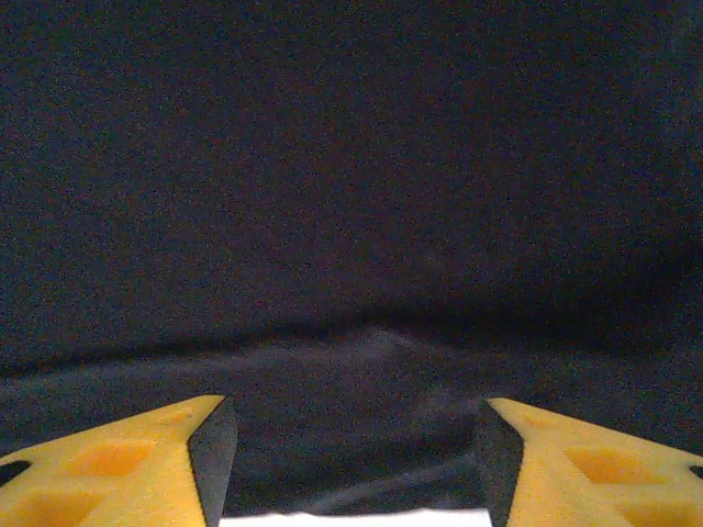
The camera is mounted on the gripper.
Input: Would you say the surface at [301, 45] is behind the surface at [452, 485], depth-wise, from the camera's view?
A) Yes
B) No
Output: B
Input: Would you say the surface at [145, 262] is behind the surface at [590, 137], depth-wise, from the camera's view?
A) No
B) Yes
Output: B
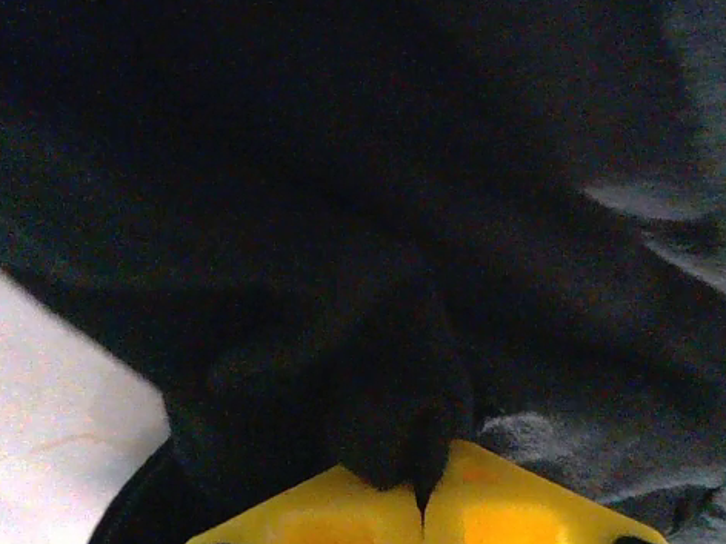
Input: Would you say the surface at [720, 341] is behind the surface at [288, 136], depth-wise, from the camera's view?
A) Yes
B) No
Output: A
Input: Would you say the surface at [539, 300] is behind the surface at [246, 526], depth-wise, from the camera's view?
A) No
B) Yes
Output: B
